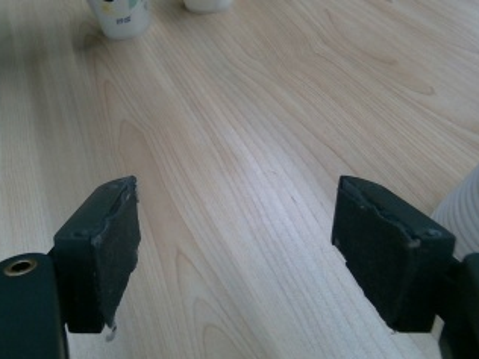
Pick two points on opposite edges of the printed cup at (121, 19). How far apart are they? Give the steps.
Actual size ≈ 5.1 cm
Endpoints: (97, 19), (149, 19)
Size in the image = 149 - 97 = 52 px
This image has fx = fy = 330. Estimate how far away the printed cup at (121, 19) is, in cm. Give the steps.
Distance = focal length · actual size / size in the image = 330 · 5.1 / 52 = 32.4 cm
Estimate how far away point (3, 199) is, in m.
0.243
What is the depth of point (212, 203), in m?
0.219
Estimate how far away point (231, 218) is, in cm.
21.1
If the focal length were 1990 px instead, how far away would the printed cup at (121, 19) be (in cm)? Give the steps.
Distance = focal length · actual size / size in the image = 1990 · 5.1 / 52 = 195.2 cm
